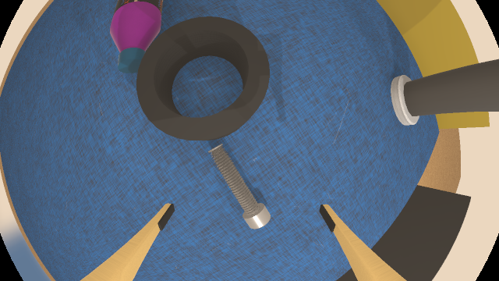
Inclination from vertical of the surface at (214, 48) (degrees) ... 0 degrees
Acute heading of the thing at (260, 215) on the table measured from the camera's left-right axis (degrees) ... 61 degrees
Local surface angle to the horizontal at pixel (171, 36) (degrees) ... 1 degree
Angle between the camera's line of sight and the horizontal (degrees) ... 83 degrees
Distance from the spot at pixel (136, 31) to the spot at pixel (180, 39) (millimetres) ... 51 mm
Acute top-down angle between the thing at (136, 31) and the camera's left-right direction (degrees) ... 79 degrees
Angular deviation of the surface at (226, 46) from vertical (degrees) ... 0 degrees
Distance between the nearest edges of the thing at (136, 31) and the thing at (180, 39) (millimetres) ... 9 mm
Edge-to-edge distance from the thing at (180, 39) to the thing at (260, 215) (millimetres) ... 5 mm
